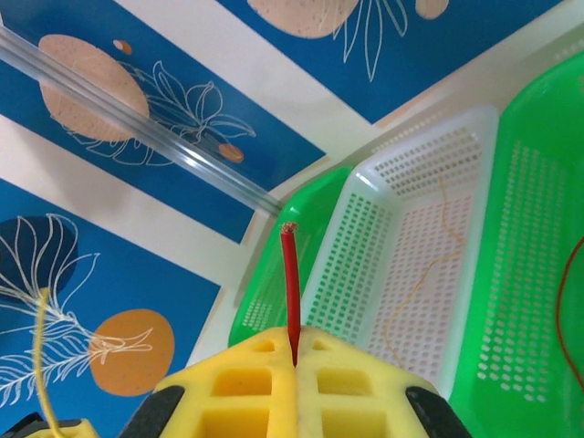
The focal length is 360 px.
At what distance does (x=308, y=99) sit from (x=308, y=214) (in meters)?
0.295

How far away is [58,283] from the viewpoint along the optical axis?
0.664 m

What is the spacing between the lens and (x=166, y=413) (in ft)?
0.186

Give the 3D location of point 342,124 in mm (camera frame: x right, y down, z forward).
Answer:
(88, -158, 600)

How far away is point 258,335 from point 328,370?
2.0cm

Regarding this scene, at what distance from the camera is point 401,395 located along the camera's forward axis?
0.061 meters

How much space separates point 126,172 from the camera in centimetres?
77.0

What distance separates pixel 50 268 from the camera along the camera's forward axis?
2.174 ft

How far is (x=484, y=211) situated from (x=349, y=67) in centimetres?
28.4

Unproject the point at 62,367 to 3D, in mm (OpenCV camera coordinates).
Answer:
(-408, 266, 637)

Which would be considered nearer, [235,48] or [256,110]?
[235,48]

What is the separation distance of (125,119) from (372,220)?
56.7cm

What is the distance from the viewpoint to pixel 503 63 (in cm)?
42.0

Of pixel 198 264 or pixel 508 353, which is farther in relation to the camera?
pixel 198 264

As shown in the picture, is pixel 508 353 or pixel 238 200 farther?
pixel 238 200

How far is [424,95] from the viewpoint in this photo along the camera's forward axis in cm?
49.6

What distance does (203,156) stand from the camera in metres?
0.830
